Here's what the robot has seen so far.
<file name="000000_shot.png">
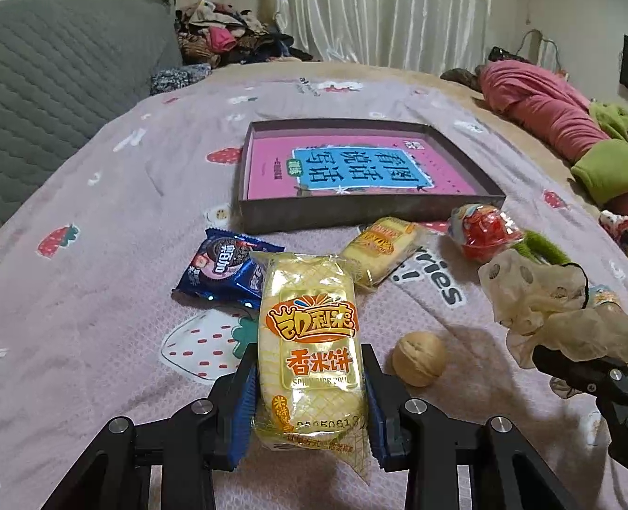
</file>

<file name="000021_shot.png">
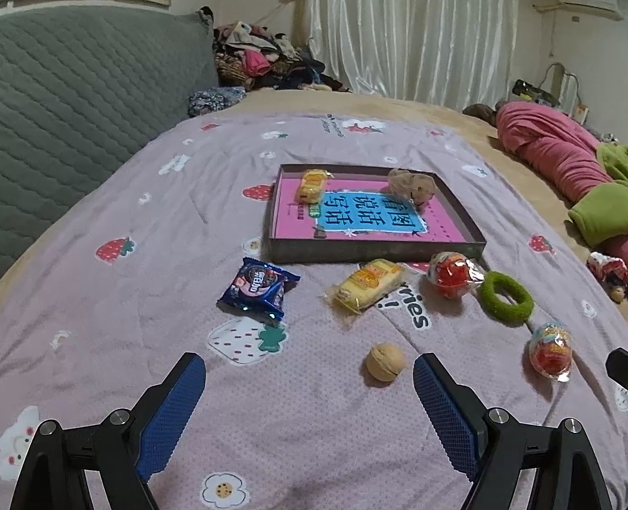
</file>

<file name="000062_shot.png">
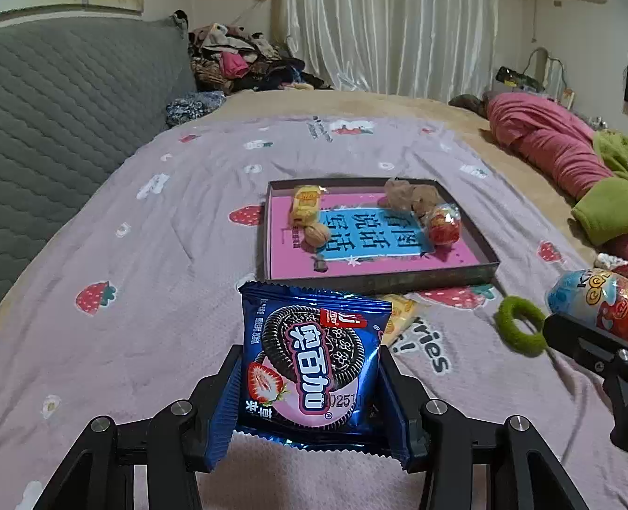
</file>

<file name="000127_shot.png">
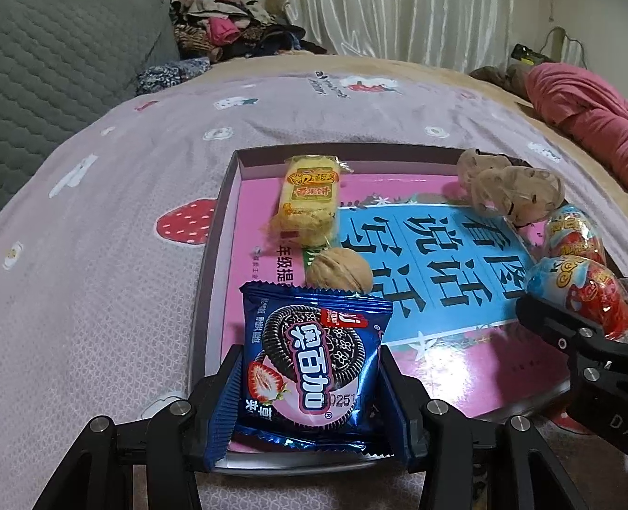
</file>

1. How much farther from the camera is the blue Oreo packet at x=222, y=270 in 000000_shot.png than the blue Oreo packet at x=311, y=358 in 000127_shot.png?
3.8 in
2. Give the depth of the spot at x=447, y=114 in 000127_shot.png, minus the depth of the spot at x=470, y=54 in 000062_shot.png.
-67.6 in
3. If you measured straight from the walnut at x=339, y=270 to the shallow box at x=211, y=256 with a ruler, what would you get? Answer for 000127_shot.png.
2.7 in
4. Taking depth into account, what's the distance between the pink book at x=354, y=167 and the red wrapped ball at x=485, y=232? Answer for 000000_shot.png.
8.0 in
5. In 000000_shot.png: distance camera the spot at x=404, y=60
86.5 in
